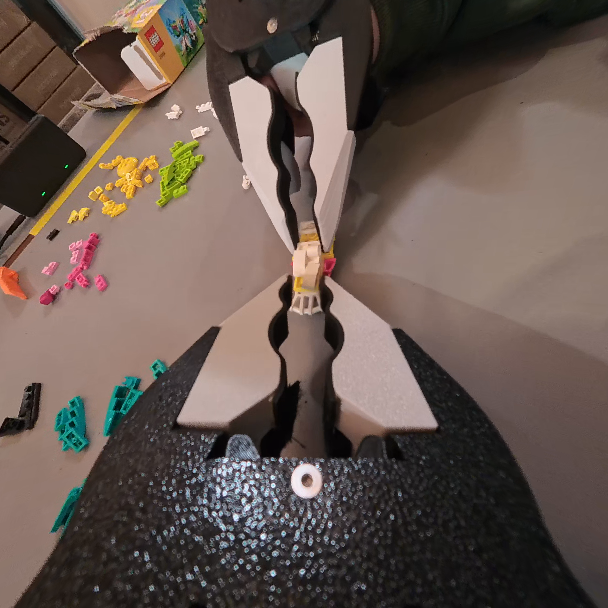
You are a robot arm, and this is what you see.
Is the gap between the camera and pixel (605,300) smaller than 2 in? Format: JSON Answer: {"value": false}
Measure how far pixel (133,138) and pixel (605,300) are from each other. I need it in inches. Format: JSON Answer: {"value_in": 19.7}
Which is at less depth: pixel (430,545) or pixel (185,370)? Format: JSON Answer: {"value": "pixel (430,545)"}
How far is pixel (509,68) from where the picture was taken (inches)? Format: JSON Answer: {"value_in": 7.3}
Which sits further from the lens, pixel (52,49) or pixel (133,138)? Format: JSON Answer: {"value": "pixel (52,49)"}
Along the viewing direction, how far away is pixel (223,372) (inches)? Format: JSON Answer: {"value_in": 3.0}
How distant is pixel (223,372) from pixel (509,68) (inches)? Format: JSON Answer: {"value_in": 11.1}
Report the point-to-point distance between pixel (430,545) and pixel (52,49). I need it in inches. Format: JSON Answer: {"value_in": 171.2}
